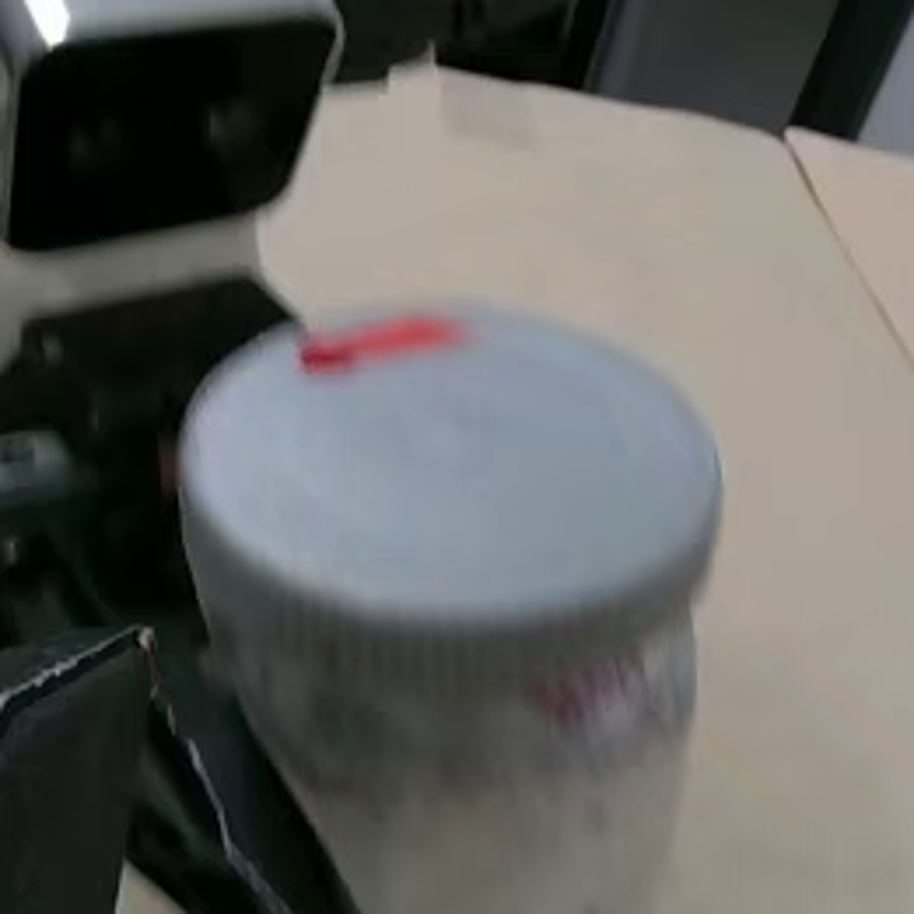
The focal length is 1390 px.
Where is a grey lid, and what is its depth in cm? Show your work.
Pixel: (425, 492)
Opposite edges: (183, 490), (719, 490)
Size in pixels = 719 - 183 = 536 px
Physical size ~ 5.5 cm
Depth = focal length * physical size / size in pixels = 1390 * 5.5 / 536 = 14.3 cm
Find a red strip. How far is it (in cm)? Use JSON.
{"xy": [407, 334], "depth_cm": 15.7}
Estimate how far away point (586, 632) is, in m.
0.13
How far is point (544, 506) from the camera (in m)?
0.14
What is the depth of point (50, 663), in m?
0.09
